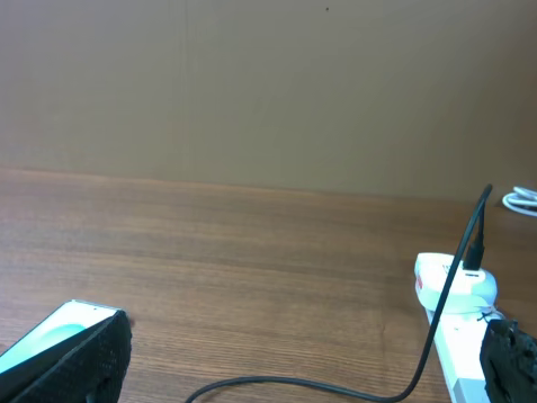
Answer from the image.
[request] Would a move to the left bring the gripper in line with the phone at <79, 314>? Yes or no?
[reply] Yes
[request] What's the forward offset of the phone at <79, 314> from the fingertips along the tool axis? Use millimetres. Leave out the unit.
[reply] 189
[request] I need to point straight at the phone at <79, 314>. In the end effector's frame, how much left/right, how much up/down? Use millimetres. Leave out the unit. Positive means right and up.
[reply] (-213, -164)
